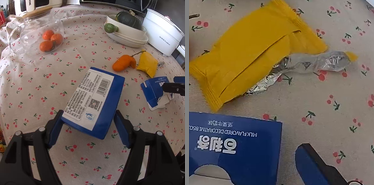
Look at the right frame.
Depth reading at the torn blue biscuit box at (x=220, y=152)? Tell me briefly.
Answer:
Roughly 12.1 centimeters from the viewpoint.
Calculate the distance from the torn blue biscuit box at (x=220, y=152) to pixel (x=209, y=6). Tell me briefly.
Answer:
About 15.2 centimeters apart.
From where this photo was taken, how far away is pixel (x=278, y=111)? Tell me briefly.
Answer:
I'd estimate 16.3 centimeters.
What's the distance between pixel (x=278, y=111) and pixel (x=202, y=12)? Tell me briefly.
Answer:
I get 12.9 centimeters.
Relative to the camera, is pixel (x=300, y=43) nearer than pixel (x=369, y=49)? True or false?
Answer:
True
